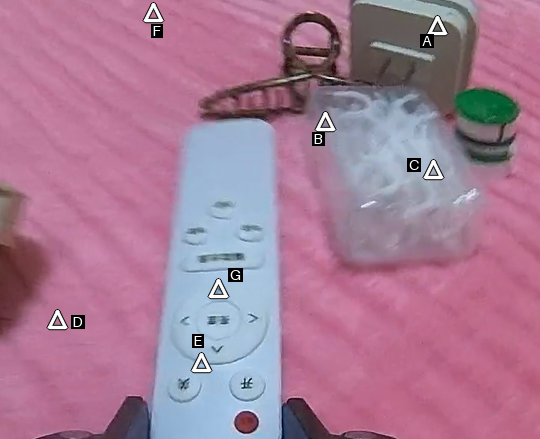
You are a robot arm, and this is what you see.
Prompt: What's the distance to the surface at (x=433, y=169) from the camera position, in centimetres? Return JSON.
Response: {"estimate_cm": 20}

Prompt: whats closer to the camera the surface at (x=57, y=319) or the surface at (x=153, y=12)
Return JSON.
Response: {"estimate": "surface at (x=57, y=319)"}

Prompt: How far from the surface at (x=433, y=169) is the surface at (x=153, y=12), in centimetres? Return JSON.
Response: {"estimate_cm": 23}

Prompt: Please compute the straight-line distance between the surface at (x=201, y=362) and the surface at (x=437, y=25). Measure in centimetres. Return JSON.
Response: {"estimate_cm": 18}

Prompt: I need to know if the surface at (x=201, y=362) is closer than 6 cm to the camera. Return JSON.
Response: {"estimate": false}

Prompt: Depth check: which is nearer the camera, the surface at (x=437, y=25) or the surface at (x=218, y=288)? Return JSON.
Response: {"estimate": "surface at (x=218, y=288)"}

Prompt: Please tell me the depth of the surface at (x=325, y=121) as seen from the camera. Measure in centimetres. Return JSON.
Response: {"estimate_cm": 23}

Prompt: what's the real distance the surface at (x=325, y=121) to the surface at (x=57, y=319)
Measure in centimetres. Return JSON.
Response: {"estimate_cm": 13}

